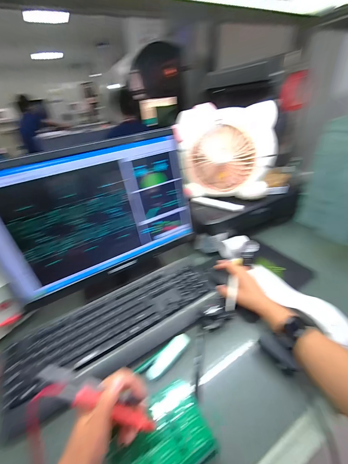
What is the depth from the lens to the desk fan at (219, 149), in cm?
57.8
